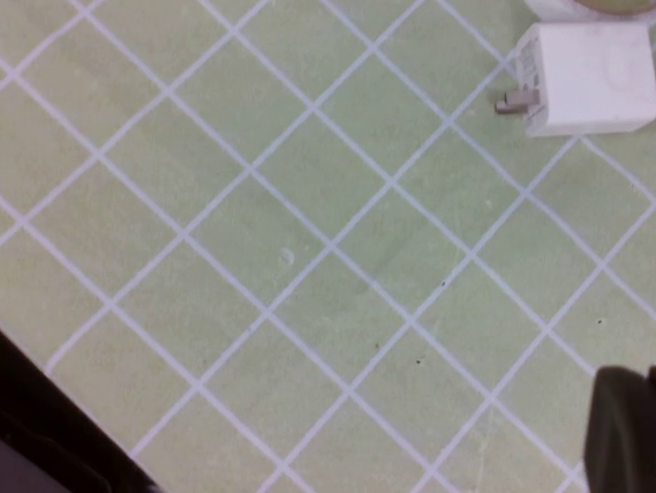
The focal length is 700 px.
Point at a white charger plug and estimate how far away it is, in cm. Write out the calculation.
Pixel: (583, 74)
Edges: (518, 80), (655, 77)
Span in the image = sqrt((655 - 518)**2 + (80 - 77)**2) = 137 px
Real span ~ 5.8 cm
Depth = focal length * real span / span in the image = 700 * 5.8 / 137 = 29.6 cm
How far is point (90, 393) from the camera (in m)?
0.28
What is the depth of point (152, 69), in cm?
30.1
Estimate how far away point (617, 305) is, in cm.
32.0
